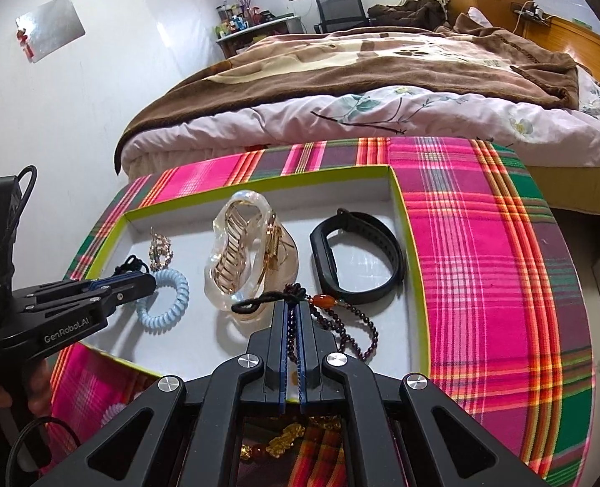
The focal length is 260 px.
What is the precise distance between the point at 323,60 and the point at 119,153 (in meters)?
0.782

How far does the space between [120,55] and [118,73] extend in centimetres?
14.6

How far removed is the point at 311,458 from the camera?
3.90 inches

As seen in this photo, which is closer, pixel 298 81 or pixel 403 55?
pixel 298 81

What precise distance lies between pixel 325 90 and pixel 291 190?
0.451 m

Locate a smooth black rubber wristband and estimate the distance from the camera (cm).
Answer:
[357,254], 17.1 cm

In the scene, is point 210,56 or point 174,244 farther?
point 210,56

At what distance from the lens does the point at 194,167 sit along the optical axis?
32.6 centimetres

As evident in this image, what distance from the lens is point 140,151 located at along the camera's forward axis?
632mm

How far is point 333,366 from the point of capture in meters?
0.073

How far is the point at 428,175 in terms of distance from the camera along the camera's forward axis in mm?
205

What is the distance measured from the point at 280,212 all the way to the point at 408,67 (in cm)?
69.5

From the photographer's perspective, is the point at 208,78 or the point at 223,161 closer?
the point at 223,161

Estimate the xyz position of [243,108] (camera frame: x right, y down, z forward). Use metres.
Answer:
(-0.139, -0.344, 0.573)

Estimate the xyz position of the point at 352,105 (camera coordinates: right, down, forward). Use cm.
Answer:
(11.0, -28.0, 46.1)

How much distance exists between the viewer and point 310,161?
10.17 inches

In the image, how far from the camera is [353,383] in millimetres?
65

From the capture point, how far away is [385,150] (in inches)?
9.50
